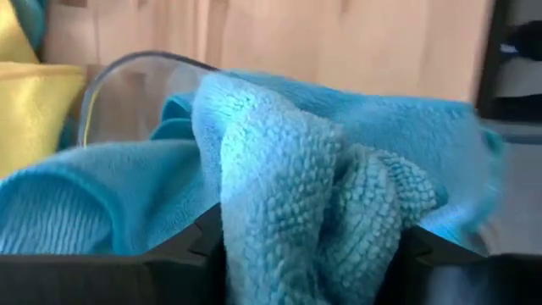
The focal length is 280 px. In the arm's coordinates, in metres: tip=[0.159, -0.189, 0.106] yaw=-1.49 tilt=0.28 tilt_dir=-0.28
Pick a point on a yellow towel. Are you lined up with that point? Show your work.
Yellow towel: pixel (40, 87)
Spot straight below the gripper: (298, 202)
Gap right in the image: about -0.139 m
Gap up in the image: about 0.055 m
Image right, in the arm's axes = (cos(yaw), sin(yaw)) = (cos(-1.49), sin(-1.49)) = (0.081, -0.997)
Image up, in the arm's axes = (-sin(yaw), cos(yaw)) = (0.997, 0.081)
Move = gap right * image right + gap up * image up = -0.139 * (0.081, -0.997) + 0.055 * (0.997, 0.081) = (0.044, 0.143) m
New position = tip + move = (0.159, -0.189) + (0.044, 0.143) = (0.203, -0.046) m
Distance to move = sqrt(0.044^2 + 0.143^2) = 0.150 m
Lined up (within 0.02 m)? 0.150 >= 0.02, so no
